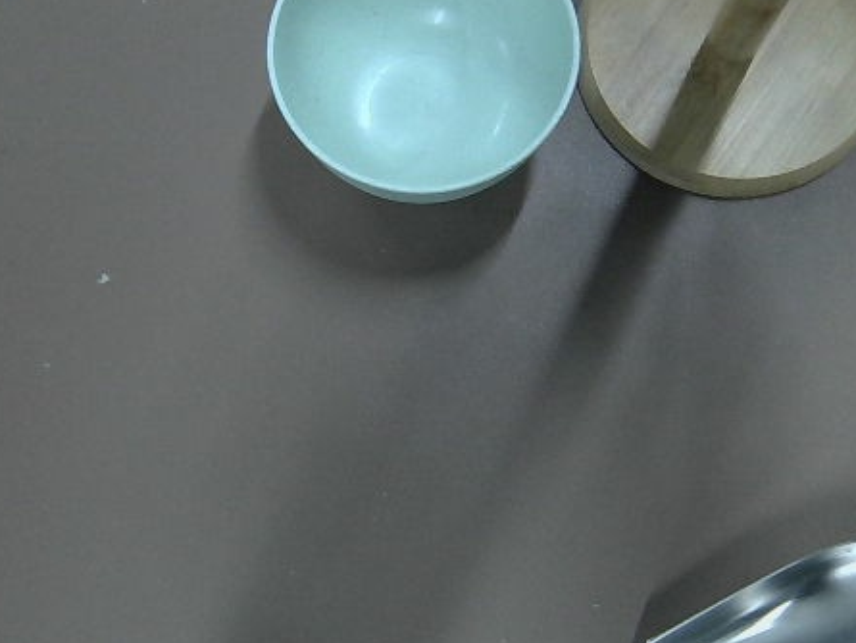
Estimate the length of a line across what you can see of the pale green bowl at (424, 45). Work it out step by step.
Physical size: about 13.3 cm
Opposite edges: (268, 65), (578, 65)
Apparent size = 578 - 268 = 310 px
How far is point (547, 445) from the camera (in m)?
0.408
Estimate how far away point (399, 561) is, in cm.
40.1
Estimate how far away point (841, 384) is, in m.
0.408
